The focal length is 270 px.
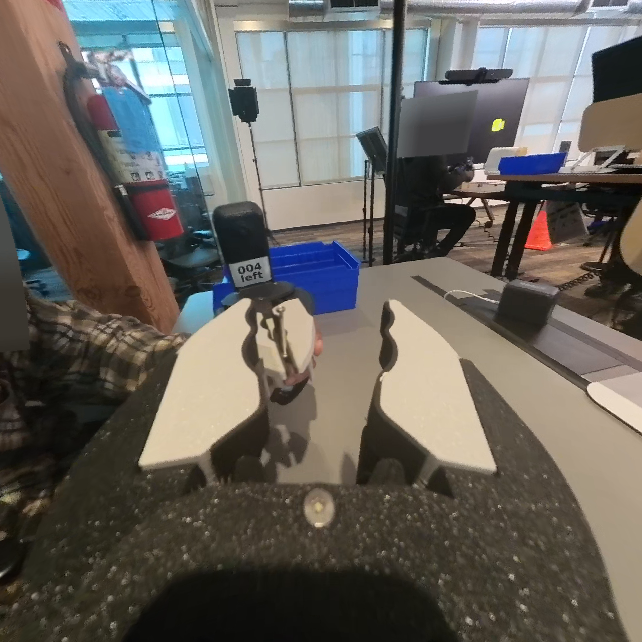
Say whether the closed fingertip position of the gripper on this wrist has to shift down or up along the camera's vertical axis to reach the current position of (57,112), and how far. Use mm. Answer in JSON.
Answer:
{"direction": "up", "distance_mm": 392}

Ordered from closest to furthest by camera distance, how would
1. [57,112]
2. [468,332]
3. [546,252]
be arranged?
[468,332]
[57,112]
[546,252]

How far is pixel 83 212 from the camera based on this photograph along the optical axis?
1.969 feet

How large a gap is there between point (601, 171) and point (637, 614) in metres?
2.01

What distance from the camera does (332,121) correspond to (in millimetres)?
4423

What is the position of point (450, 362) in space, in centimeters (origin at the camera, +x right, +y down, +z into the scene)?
(4.3, 1.4, 8.9)

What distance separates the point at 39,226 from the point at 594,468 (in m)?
1.01

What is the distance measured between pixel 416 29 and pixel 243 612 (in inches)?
241.49

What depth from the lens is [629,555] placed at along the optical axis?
20.3 centimetres

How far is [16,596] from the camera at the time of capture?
0.24m

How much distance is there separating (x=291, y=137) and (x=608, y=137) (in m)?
4.12

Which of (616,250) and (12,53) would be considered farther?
(616,250)

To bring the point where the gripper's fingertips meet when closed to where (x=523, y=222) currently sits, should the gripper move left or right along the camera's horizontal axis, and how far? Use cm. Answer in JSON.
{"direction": "right", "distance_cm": 159.4}

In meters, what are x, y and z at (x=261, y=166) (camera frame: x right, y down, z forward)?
(-0.995, -2.583, 4.489)

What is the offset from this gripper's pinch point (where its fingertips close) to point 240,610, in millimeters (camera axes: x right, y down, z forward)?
(-11, 50, -105)

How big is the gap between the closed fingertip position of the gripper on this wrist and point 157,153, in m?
0.73

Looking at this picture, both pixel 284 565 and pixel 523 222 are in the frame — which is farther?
pixel 523 222

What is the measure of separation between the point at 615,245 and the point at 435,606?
282.4cm

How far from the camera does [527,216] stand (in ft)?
6.83

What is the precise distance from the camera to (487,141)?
12.588 ft

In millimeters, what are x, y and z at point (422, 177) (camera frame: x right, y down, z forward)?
(811, -1151, 2158)

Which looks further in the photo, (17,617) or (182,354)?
(182,354)

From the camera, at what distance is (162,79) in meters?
3.57

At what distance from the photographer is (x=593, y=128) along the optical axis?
1.49 meters

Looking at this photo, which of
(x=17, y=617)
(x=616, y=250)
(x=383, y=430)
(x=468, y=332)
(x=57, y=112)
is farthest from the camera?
(x=616, y=250)

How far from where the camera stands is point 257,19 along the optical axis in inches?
141.06

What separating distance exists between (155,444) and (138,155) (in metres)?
0.77
